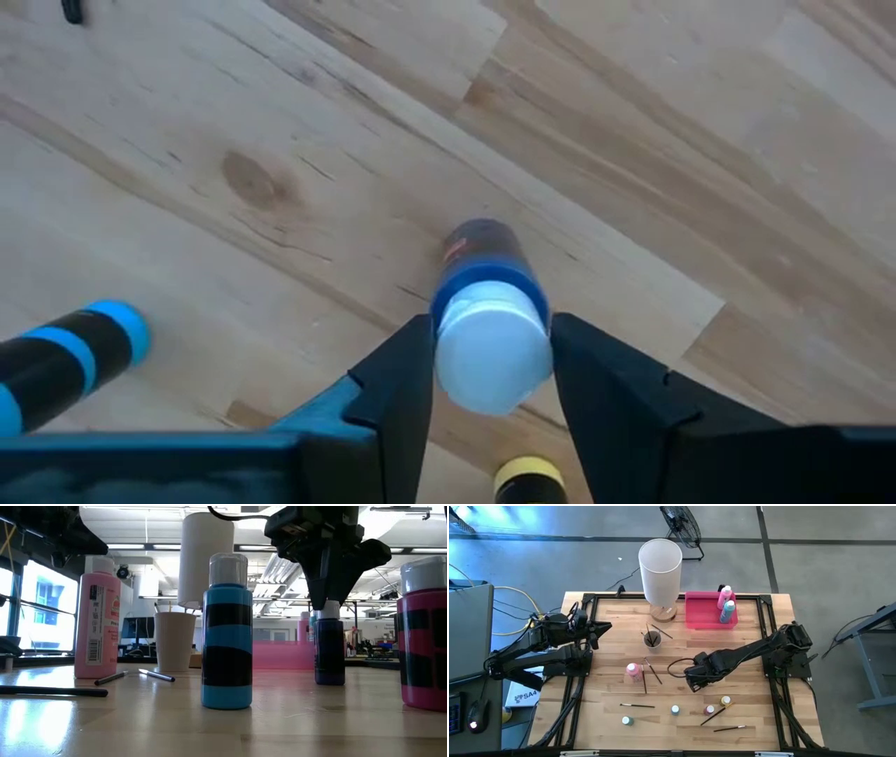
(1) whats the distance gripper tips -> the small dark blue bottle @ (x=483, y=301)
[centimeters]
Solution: 1.1 centimeters
